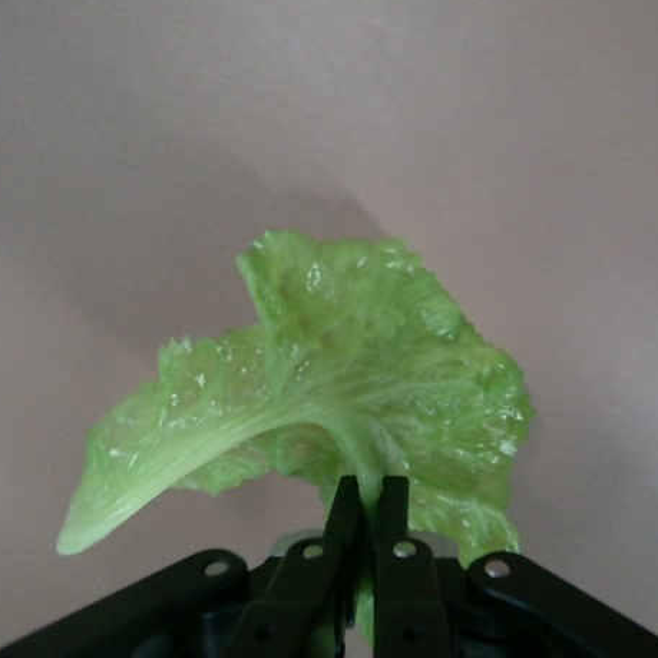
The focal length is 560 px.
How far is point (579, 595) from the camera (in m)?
0.105
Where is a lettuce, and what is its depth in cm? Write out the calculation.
Location: (363, 374)
Opposite edges: (135, 391), (528, 400)
Size in the image = √((528 − 135)² + (400 − 391)²) = 393 px
Physical size ≈ 12.1 cm
Depth = focal length × physical size ÷ size in the image = 560 × 12.1 ÷ 393 = 17.2 cm
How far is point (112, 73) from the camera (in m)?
0.220
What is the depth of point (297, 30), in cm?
21.4
